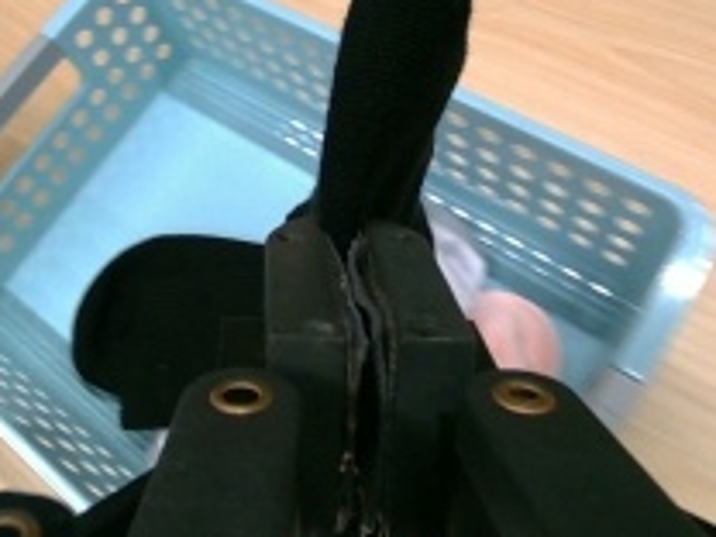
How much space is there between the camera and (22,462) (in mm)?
355

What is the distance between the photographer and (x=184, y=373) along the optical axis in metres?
0.326

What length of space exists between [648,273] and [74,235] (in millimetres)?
280

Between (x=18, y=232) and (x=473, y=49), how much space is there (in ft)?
0.845

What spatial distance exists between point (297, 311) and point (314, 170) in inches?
11.95

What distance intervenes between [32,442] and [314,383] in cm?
23.1

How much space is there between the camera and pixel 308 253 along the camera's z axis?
0.332ft

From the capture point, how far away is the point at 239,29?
35.3 centimetres

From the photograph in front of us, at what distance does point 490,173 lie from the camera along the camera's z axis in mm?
323

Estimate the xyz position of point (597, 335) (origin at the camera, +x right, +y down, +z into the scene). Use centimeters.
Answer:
(10.0, 2.8, 33.3)

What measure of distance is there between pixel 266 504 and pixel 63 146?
357 mm

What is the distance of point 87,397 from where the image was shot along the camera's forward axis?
0.359 metres

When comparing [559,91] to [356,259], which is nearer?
[356,259]

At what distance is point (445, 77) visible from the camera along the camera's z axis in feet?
0.342

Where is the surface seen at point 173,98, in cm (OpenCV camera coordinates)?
(-10.4, -9.6, 41.1)

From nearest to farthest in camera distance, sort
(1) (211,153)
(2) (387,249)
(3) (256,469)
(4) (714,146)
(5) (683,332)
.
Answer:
1. (3) (256,469)
2. (2) (387,249)
3. (5) (683,332)
4. (4) (714,146)
5. (1) (211,153)

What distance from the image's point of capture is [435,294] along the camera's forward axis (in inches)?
3.45

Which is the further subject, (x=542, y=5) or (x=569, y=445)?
(x=542, y=5)

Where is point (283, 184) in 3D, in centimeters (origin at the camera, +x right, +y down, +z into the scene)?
(-3.9, -4.4, 38.3)

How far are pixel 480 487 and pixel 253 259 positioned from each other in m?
0.281

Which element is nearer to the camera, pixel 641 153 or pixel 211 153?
pixel 641 153

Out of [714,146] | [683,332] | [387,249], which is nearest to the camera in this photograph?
[387,249]

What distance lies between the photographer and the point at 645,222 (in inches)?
11.14
